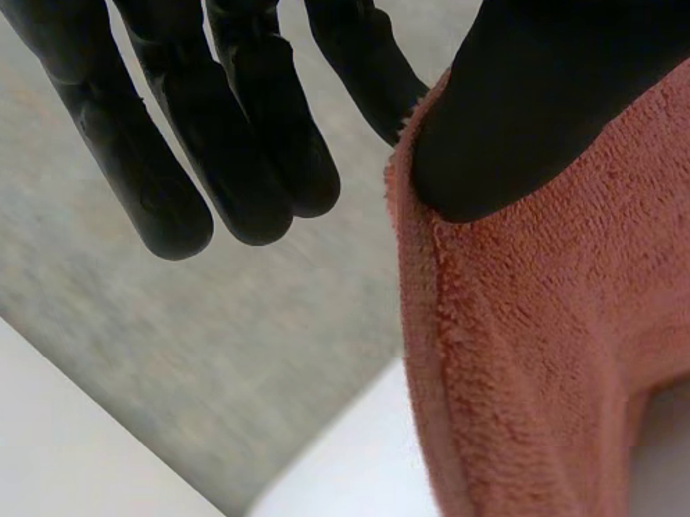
distance the surface at (96, 481) to the surface at (113, 260) = 27 centimeters
distance the surface at (240, 271) to the surface at (449, 59) = 40 centimeters
distance the surface at (351, 432) to the surface at (36, 238) = 47 centimeters
